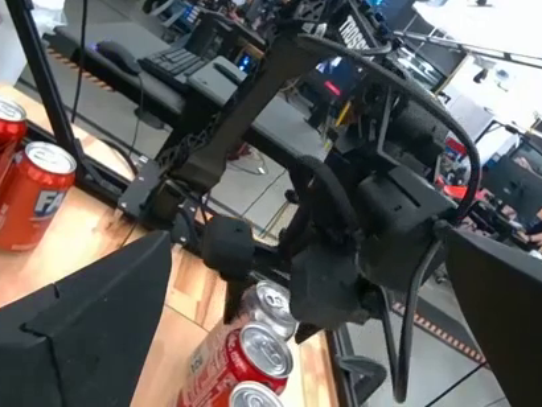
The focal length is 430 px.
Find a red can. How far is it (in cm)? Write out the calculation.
Position in the image: (40, 177)
Edges: (1, 249), (57, 146)
Apparent span = sqrt((57 - 1)^2 + (249 - 146)^2) = 117 px
True span ≈ 12.9 cm
Depth = focal length * true span / apparent span = 430 * 12.9 / 117 = 47.4 cm
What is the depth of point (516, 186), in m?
4.267
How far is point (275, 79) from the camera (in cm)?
57.5
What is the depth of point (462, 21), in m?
4.690
